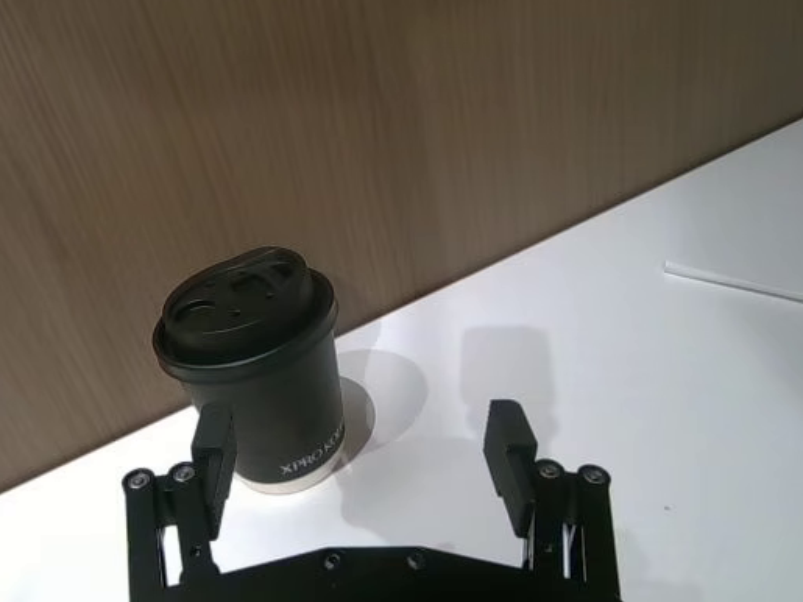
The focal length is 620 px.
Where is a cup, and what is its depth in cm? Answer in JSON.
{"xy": [250, 370], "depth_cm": 26.1}
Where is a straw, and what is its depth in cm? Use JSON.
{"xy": [753, 284], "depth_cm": 38.2}
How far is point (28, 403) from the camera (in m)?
0.354
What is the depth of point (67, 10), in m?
0.290
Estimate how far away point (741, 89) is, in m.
0.527
